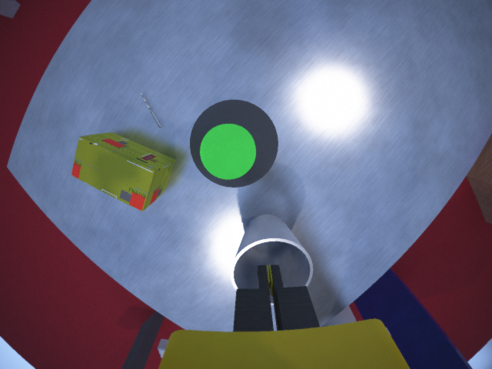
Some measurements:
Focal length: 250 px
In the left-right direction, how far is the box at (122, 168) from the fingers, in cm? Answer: left 13.7
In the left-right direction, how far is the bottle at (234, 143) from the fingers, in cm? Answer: left 2.0
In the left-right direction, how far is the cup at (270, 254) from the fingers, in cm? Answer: right 1.7
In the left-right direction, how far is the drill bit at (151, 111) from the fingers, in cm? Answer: left 13.0
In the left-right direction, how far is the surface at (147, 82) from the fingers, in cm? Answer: left 13.6
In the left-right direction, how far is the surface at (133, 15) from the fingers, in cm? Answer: left 16.3
